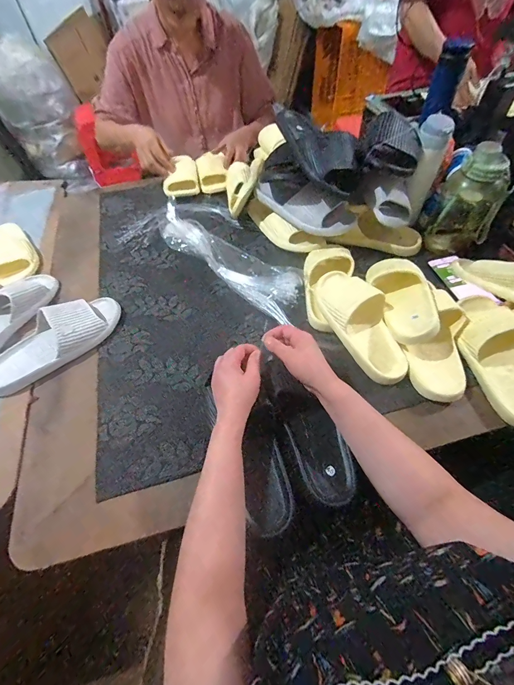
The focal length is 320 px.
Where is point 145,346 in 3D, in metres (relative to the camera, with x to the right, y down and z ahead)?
(-0.219, 0.008, 0.626)

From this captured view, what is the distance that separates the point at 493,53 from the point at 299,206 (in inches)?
37.55

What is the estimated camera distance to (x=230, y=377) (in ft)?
1.526

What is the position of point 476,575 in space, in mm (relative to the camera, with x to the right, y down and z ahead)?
(178, 188, 258)

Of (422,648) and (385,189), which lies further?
(385,189)

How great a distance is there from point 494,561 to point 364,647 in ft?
0.422

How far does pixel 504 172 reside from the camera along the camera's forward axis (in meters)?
0.610

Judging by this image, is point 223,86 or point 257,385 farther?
point 223,86

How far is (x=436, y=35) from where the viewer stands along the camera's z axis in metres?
0.920

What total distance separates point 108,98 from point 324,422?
114.8 cm

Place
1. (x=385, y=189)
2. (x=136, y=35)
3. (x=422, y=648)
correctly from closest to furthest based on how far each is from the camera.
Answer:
(x=422, y=648) < (x=385, y=189) < (x=136, y=35)

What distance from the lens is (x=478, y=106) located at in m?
0.811

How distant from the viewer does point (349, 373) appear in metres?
0.592

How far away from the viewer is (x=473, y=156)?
61.0 cm

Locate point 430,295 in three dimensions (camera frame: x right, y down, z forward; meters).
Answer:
(0.309, -0.083, 0.568)

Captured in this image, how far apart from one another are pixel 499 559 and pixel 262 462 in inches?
10.93

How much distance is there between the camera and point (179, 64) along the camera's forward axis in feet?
3.100

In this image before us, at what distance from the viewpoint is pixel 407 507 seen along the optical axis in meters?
0.402

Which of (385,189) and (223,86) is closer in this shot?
(385,189)

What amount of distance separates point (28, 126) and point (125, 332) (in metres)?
2.132

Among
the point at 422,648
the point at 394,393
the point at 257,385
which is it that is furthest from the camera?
the point at 394,393

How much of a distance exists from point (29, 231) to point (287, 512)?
3.160 ft

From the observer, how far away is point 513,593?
23.3 cm
